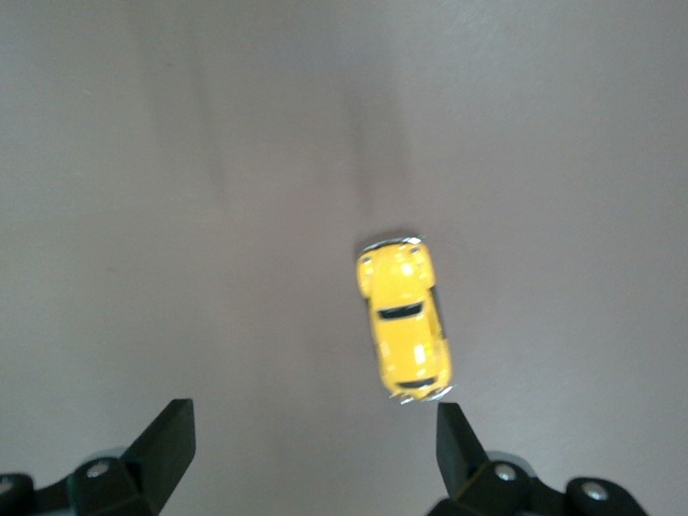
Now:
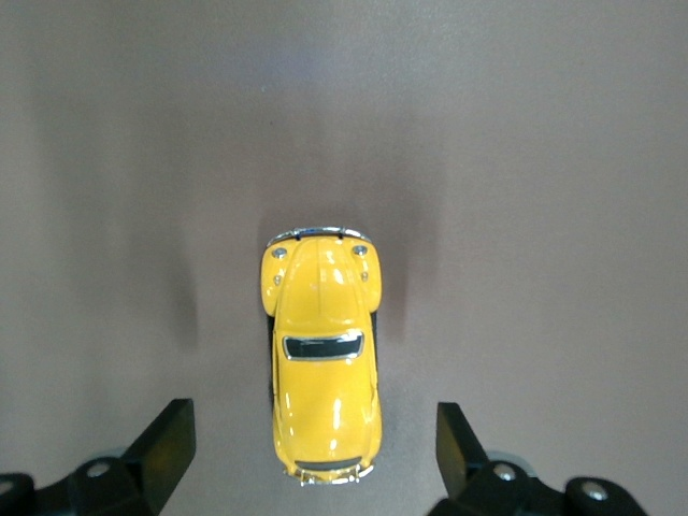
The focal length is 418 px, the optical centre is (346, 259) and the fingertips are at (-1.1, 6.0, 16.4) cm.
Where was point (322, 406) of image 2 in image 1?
[405, 347]
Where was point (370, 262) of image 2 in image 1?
[422, 257]
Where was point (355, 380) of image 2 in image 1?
[423, 329]
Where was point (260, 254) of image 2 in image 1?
[355, 262]
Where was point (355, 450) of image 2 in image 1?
[432, 372]
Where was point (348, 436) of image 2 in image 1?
[425, 364]
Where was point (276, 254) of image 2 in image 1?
[365, 260]
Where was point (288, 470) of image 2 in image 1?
[393, 394]
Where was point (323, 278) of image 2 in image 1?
[394, 271]
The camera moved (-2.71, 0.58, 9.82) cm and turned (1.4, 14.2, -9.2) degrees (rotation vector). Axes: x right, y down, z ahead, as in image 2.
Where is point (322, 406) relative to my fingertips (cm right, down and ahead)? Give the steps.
In image 1: (405, 347)
Lens distortion: small
With the camera's turn undone = (405, 347) rotated by (-1.4, -14.2, 9.2) degrees = (286, 358)
Shift in y = 358 − 406 = -48 px
Pixels from centre = 358 − 259 = 99 px
Depth = (focal length × move down − pixels from centre × move ahead) ÷ shift = (418 × 0.58 − 99 × 9.82) ÷ (-48) = (242.44 − 972.18) ÷ (-48) = -729.74 ÷ (-48) = 15.2 cm
Right of the camera = (x − centre x) × depth ÷ focal length = (322 − 346) × 15.2 ÷ 418 = -0.9 cm
Down from the camera = (y − centre y) × depth ÷ focal length = (406 − 259) × 15.2 ÷ 418 = 5.3 cm
Offset = (right, down, depth) − fingertips = (-0.9, 5.3, 15.2) − (-1.1, 6.0, 16.4) = (0.2, -0.7, -1.2) cm
Would the fingertips close on that exact spot? yes
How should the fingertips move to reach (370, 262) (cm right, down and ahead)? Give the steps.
In image 1: (422, 257)
Lens distortion: small
With the camera's turn undone = (422, 257) rotated by (-1.4, -14.2, 9.2) degrees = (317, 271)
Shift in x = 317 − 370 = -53 px
Pixels from centre = 317 − 346 = -29 px
Depth = (focal length × move right − pixels from centre × move ahead) ÷ shift = (418 × (-2.71) − (-29) × 9.82) ÷ (-53) = (-1132.78 − (-284.78)) ÷ (-53) = -848 ÷ (-53) = 16.0 cm
Right of the camera = (x − centre x) × depth ÷ focal length = (370 − 346) × 16.0 ÷ 418 = 0.9 cm
Down from the camera = (y − centre y) × depth ÷ focal length = (262 − 259) × 16.0 ÷ 418 = 0.1 cm
Offset = (right, down, depth) − fingertips = (0.9, 0.1, 16.0) − (-1.1, 6.0, 16.4) = (2.0, -5.9, -0.4) cm
Would the fingertips close on that exact spot? no
